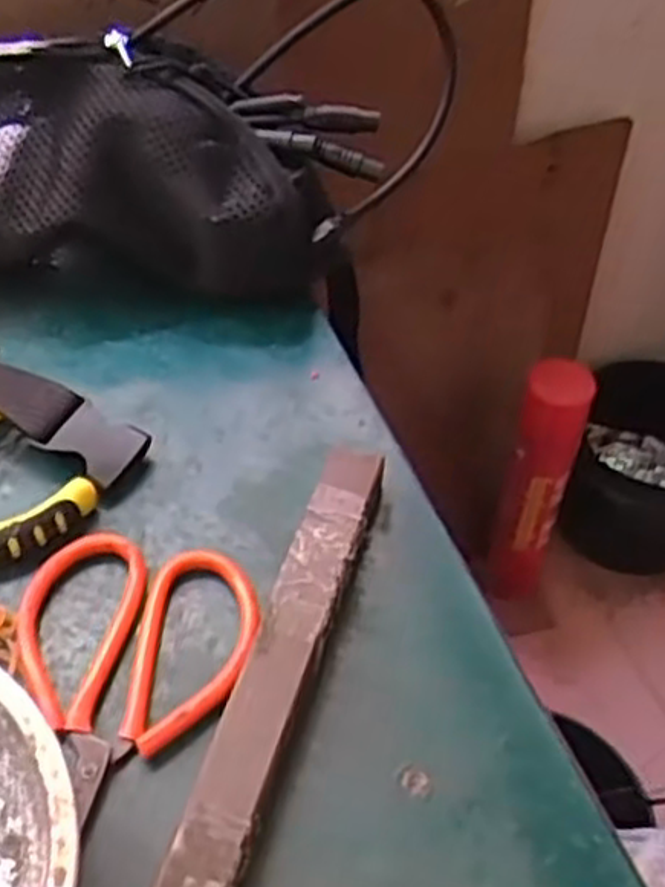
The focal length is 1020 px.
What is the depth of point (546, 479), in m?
1.080
